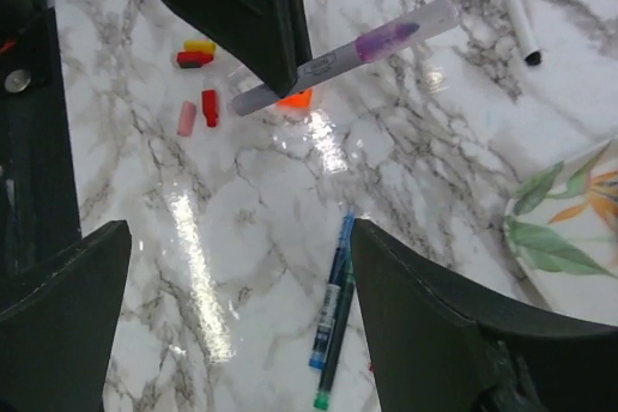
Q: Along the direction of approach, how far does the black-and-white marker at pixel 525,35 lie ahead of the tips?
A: Approx. 9.8 in.
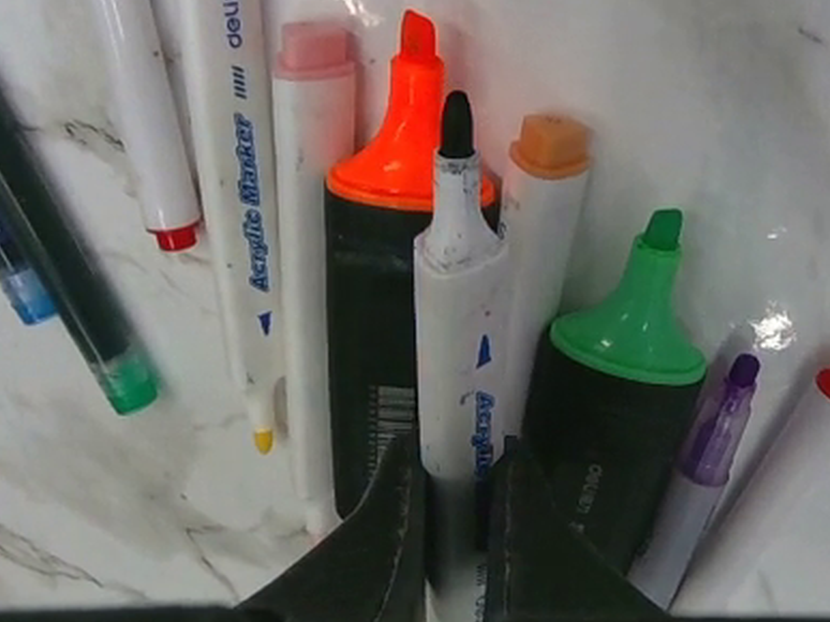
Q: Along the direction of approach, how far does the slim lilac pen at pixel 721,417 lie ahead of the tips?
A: Approx. 0.2 in.
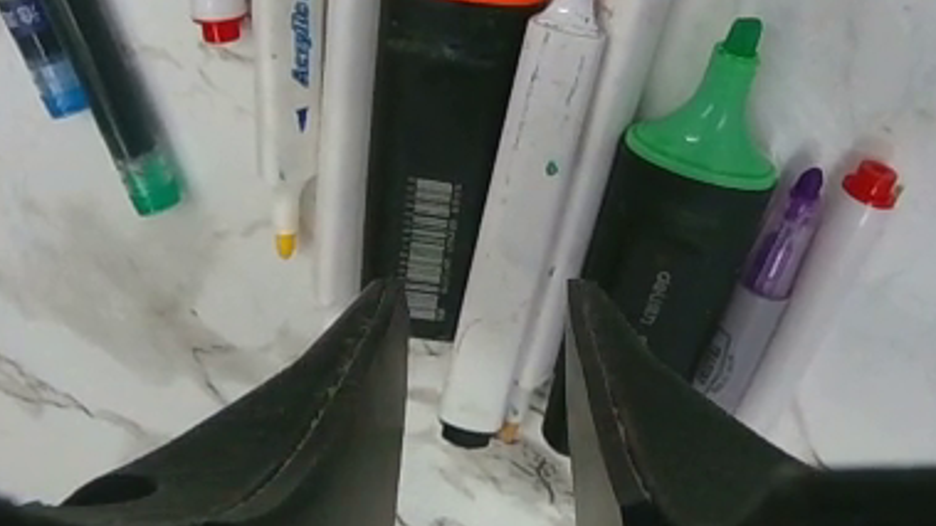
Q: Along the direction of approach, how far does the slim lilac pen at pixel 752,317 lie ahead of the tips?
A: Approx. 0.6 in.
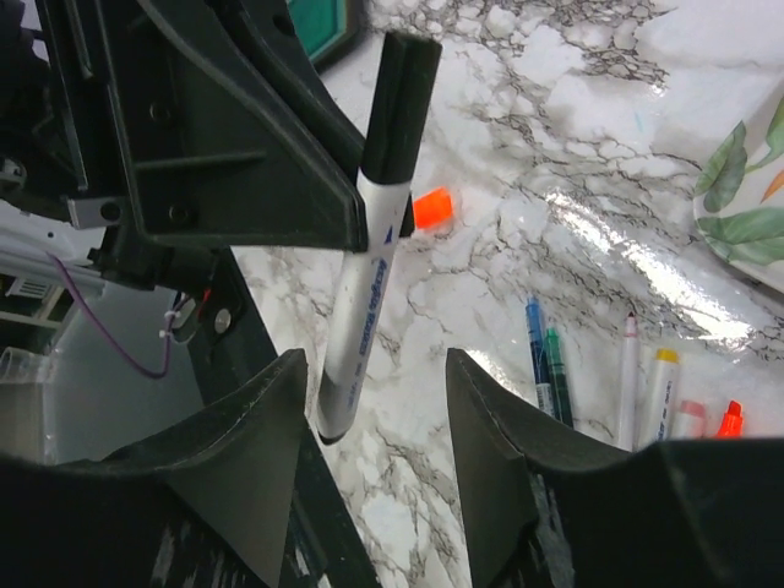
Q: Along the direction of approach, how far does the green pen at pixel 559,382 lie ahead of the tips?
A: Approx. 2.7 in.
